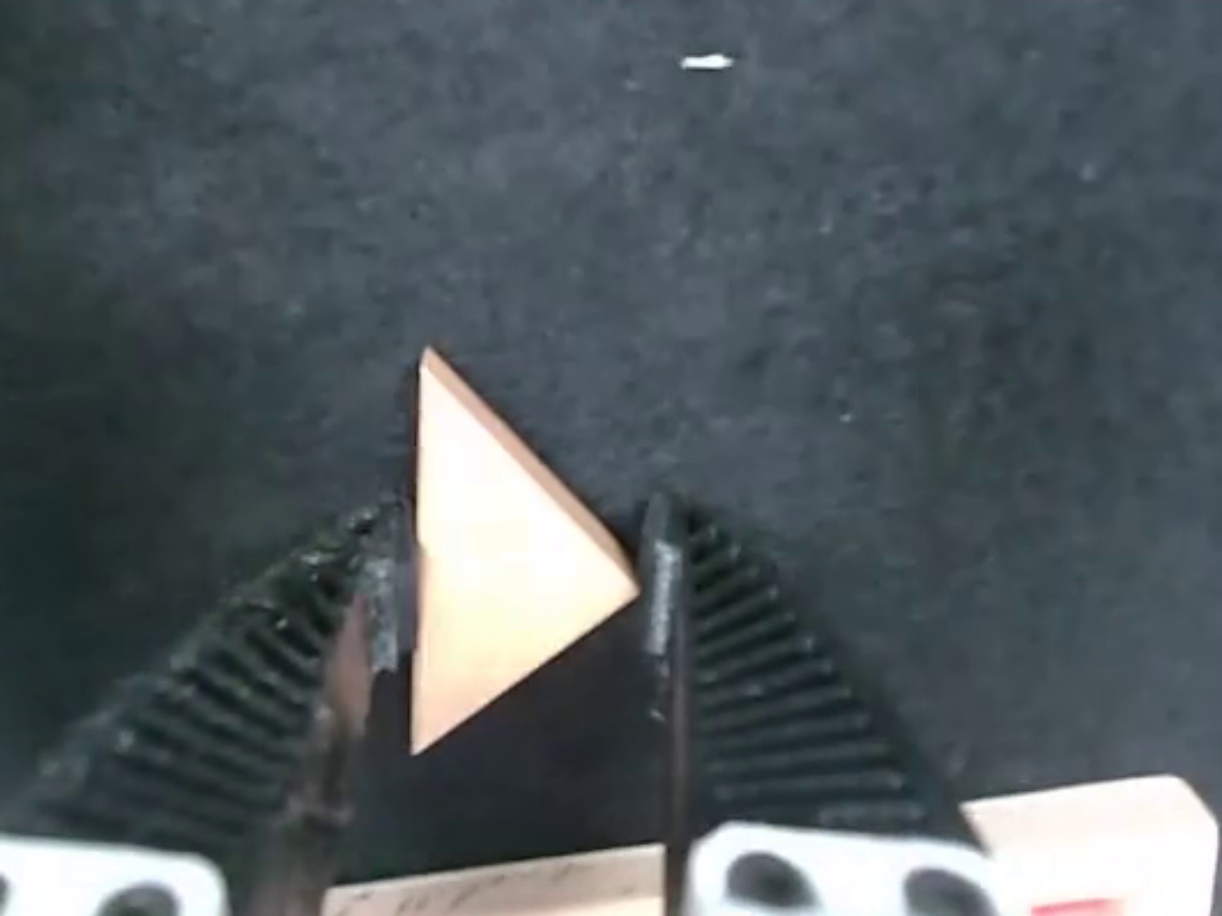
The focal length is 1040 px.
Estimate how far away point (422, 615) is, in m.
0.13
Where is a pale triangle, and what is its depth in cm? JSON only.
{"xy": [495, 551], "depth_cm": 12.7}
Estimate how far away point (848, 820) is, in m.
0.08
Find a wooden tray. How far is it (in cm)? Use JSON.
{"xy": [1087, 827], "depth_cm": 14.3}
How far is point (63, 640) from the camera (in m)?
0.14
